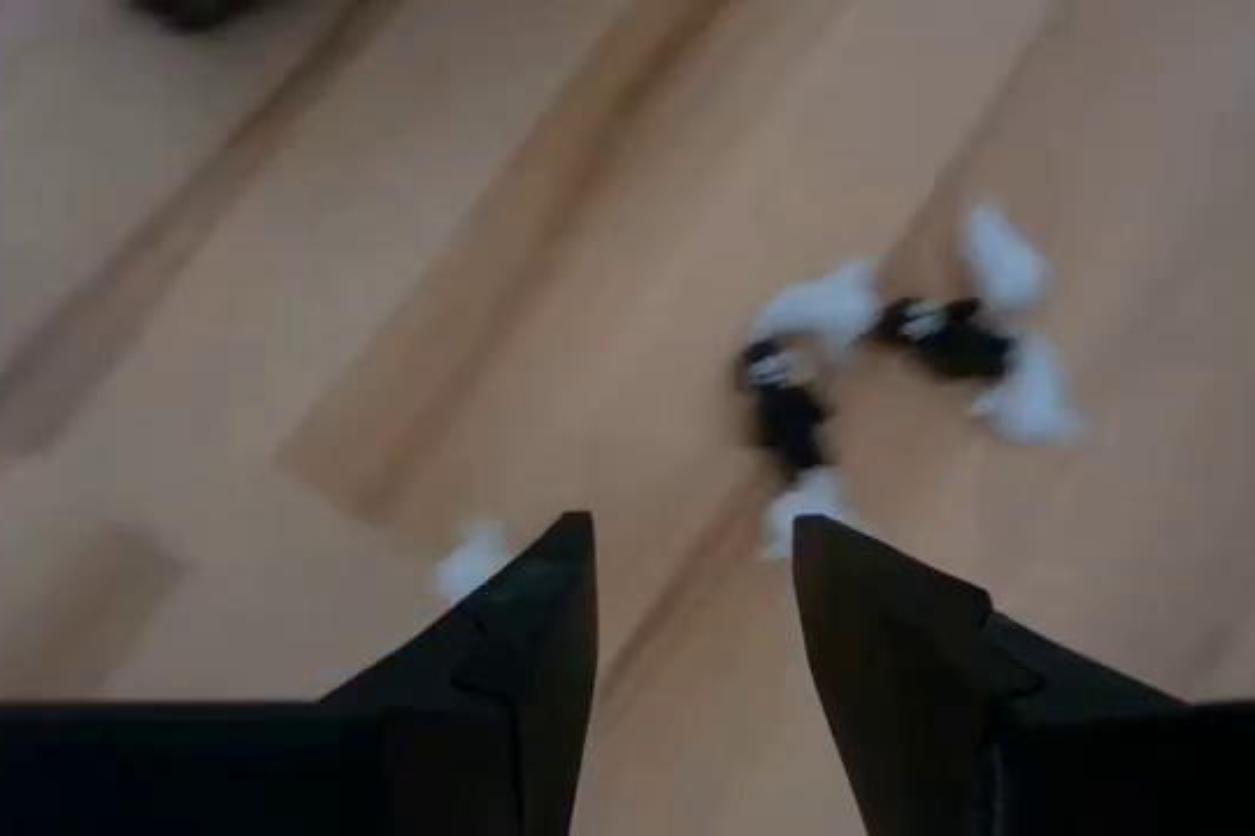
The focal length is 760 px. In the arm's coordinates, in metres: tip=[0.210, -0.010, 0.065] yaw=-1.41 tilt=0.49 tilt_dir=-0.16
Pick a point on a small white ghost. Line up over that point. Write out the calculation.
Small white ghost: pixel (1026, 409)
Spot straight below the gripper: (635, 537)
Offset right in the image ≈ 0.102 m
Offset up in the image ≈ 0.032 m
Image right, in the arm's axes = (cos(yaw), sin(yaw)) = (cos(-1.41), sin(-1.41)) = (0.160, -0.987)
Image up, in the arm's axes = (-sin(yaw), cos(yaw)) = (0.987, 0.160)
Move = offset right × image right + offset up × image up = 0.102 × (0.160, -0.987) + 0.032 × (0.987, 0.160) = (0.048, -0.096) m
Goal = tip + move = (0.210, -0.010) + (0.048, -0.096) = (0.258, -0.106) m
Length of the move = √(0.048² + (-0.096)²) = 0.107 m
Lined up already (within 0.02 m)? 0.107 ≥ 0.02, so no
